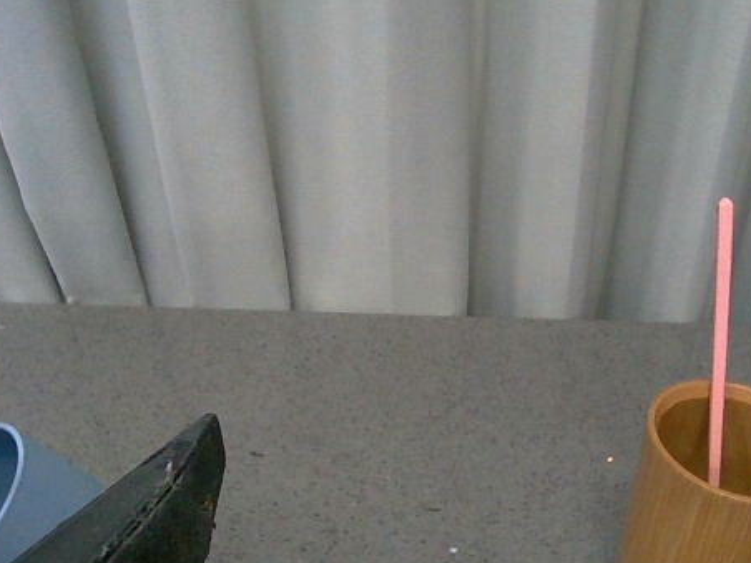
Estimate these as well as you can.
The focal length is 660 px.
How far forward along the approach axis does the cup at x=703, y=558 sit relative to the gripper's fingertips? 12.4 cm.
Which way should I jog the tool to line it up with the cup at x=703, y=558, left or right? Right.
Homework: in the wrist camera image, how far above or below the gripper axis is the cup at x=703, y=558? Down 19.3 cm.
